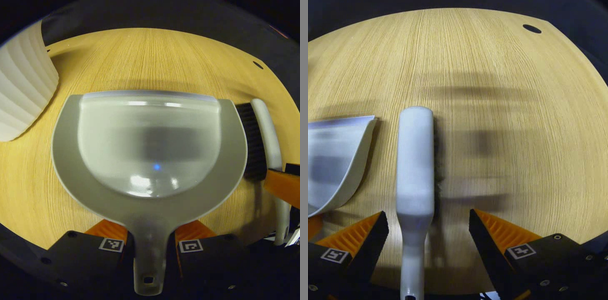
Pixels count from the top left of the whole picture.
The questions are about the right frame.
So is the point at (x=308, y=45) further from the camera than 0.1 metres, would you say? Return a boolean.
true
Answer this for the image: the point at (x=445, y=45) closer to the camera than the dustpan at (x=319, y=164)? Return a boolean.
false
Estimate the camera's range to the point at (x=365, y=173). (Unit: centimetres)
16.4 centimetres
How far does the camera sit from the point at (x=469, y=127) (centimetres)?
18.6 centimetres
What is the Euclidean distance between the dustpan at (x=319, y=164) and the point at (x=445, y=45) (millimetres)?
291 millimetres
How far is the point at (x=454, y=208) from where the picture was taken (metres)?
0.160 metres
